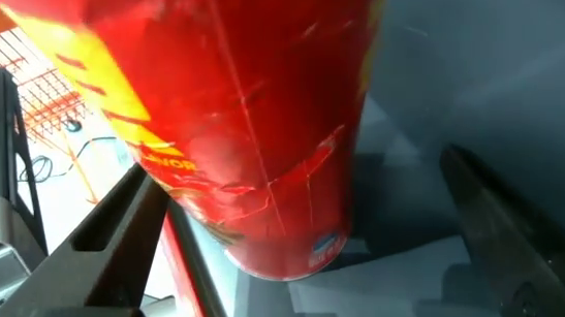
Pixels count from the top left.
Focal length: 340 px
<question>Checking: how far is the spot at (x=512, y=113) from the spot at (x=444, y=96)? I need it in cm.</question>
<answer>3.9 cm</answer>
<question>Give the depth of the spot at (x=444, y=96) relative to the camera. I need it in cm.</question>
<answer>20.7 cm</answer>
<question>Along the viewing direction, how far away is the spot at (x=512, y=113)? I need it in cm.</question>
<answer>19.5 cm</answer>
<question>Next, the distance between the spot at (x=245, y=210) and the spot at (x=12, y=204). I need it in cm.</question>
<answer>34.5 cm</answer>
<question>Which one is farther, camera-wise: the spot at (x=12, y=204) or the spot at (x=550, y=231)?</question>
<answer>The spot at (x=12, y=204)</answer>
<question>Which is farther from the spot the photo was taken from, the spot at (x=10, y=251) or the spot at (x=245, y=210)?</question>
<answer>The spot at (x=10, y=251)</answer>
